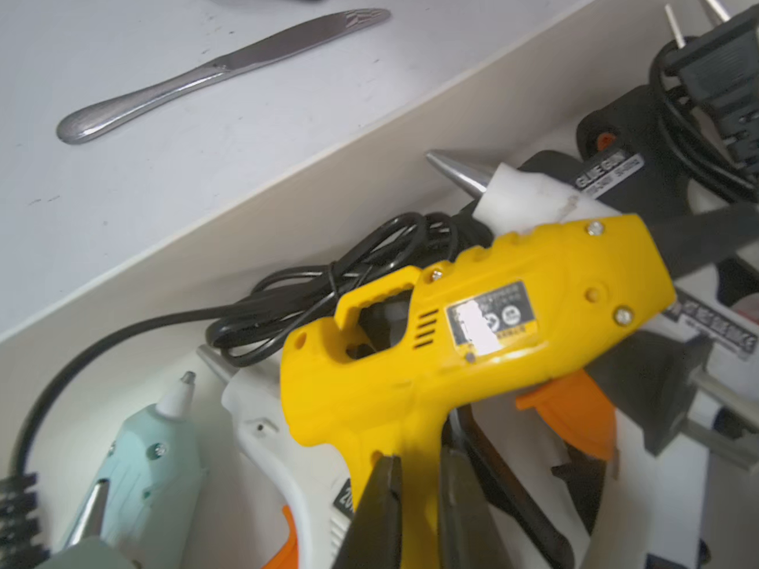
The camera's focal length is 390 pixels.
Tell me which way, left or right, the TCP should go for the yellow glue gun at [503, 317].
right

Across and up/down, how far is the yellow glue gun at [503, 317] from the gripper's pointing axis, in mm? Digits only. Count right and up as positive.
[23, 34]

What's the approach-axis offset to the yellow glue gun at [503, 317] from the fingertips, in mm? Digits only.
10

